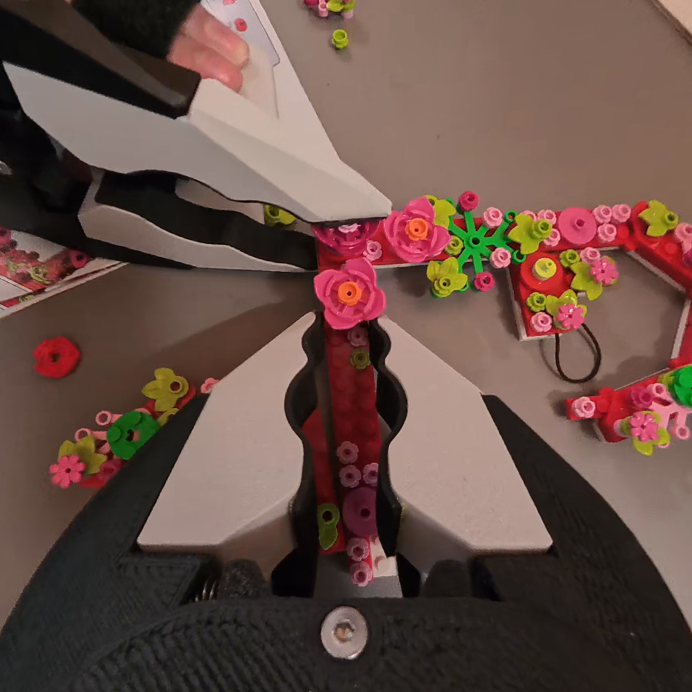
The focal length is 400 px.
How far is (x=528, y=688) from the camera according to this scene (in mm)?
45

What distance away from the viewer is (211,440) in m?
0.083

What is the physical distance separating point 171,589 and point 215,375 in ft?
0.354

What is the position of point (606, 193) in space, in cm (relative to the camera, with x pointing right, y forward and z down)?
(11.5, 17.9, -6.7)

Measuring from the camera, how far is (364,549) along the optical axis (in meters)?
0.134

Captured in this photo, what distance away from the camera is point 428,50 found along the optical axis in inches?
7.69

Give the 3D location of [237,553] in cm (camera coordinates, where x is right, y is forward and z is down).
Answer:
(-1.7, 6.4, 3.3)

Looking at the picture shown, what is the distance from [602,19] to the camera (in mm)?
200

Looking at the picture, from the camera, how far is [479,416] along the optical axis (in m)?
0.089

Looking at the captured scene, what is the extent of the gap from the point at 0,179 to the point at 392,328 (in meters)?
0.127

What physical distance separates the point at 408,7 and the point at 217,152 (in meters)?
0.163

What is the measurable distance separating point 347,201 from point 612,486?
0.142m

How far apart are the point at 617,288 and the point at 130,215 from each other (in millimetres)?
190

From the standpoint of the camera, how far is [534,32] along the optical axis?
0.650ft

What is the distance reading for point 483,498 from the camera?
0.070m

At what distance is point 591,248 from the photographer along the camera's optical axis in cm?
16.1

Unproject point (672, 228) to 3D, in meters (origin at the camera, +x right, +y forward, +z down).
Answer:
(0.129, 0.159, -0.046)

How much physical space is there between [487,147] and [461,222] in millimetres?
51
